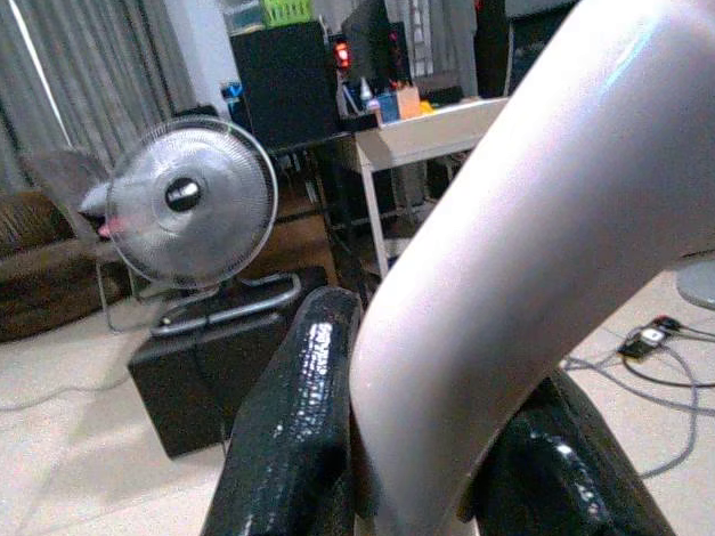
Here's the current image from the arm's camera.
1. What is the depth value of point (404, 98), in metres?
1.327 metres
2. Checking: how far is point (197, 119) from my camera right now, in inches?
43.3 inches
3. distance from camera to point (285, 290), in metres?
1.136 metres
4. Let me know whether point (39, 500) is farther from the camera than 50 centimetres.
yes
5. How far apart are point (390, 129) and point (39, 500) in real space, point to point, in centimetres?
123.6 centimetres
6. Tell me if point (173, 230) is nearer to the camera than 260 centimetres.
yes
